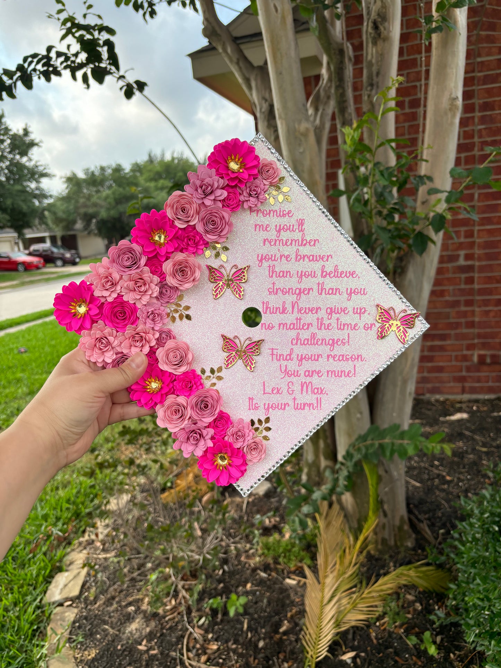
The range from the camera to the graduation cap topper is 48.8 cm.
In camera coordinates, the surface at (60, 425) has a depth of 52.1 cm.
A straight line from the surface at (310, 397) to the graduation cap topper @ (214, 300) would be 12.5 cm long.
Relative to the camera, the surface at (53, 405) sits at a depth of 51.0 cm.
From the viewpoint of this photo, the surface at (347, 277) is 49.2 cm away.
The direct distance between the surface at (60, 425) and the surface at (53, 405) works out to 2.3 cm.
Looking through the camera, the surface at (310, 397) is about 49.9 cm away.
